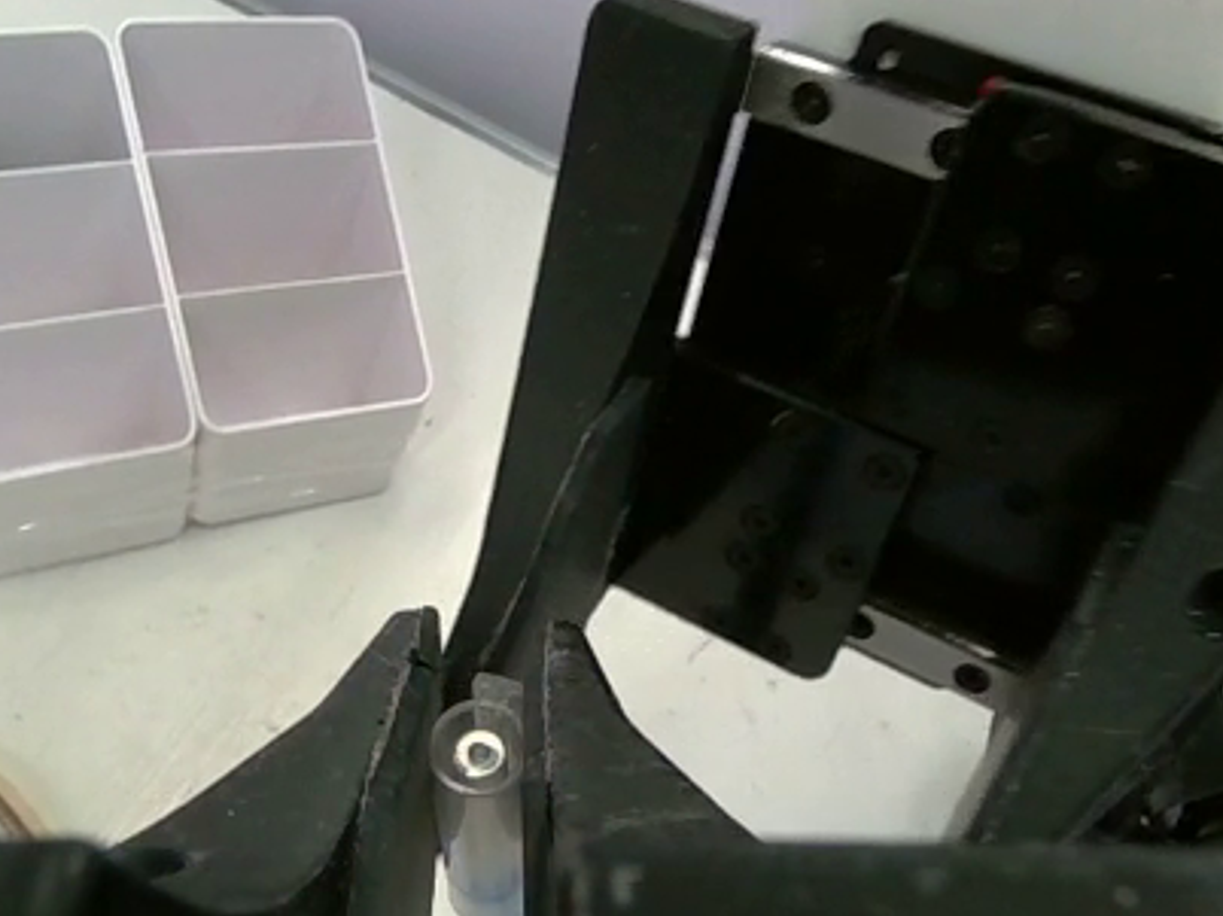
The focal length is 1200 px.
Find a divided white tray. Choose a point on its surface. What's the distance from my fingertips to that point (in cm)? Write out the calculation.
Where the fingertips would meet: at (490, 648), depth: about 14.9 cm
Divided white tray: at (147, 311), depth: about 43.3 cm
Forward = object depth - fingertip depth = 43.3 - 14.9 = 28.4 cm
Right of the fingertips: about -13.5 cm
Down from the fingertips: about -9.0 cm
Distance = sqrt(forward^2 + right^2 + down^2) = sqrt(28.4^2 + (-13.5)^2 + (-9.0)^2) = 32.7 cm
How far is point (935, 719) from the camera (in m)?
0.55
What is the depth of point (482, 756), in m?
0.12
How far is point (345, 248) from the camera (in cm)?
51.4
